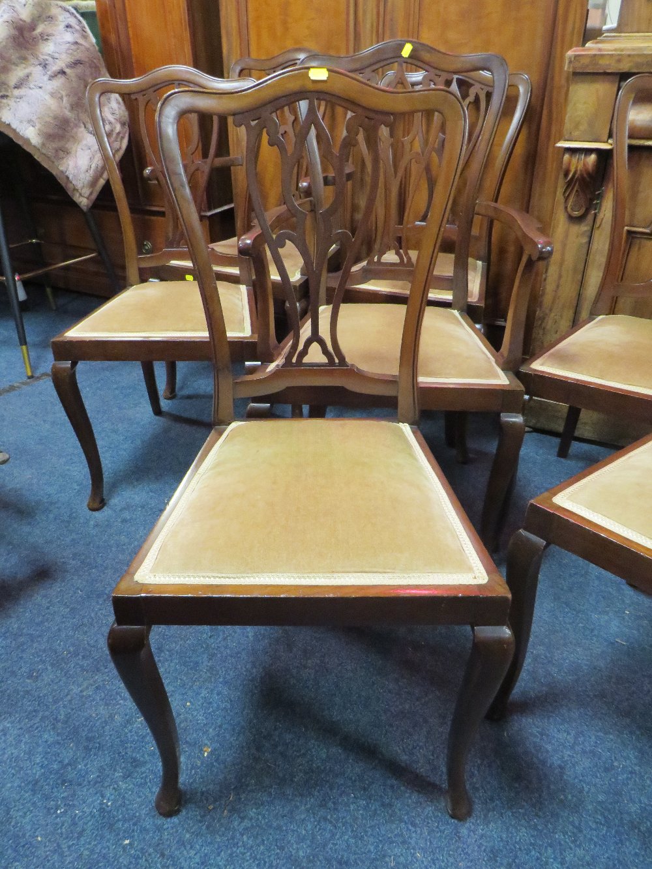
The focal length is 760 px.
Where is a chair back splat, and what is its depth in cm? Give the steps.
Pixel: (320, 212)
Edge pixels: (302, 384), (336, 71)
Apparent size = √((336 - 302)² + (384 - 71)²) = 315 px
Actual size ≈ 44.4 cm
Depth = focal length × actual size / apparent size = 760 × 44.4 / 315 = 107.1 cm
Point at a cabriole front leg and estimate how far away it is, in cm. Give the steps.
Pixel: (474, 707)
Edge pixels: (451, 817), (495, 628)
Apparent size = √((495 - 451)² + (817 - 628)²) = 194 px
Actual size ≈ 24.0 cm
Depth = focal length × actual size / apparent size = 760 × 24.0 / 194 = 94.0 cm
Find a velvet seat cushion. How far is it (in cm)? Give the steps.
Pixel: (315, 511)
Edge pixels: (171, 514), (453, 508)
Apparent size = √((453 - 171)² + (514 - 508)²) = 282 px
Actual size ≈ 35.6 cm
Depth = focal length × actual size / apparent size = 760 × 35.6 / 282 = 95.9 cm
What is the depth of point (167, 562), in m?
0.910
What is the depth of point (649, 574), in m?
0.901
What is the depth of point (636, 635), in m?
1.324
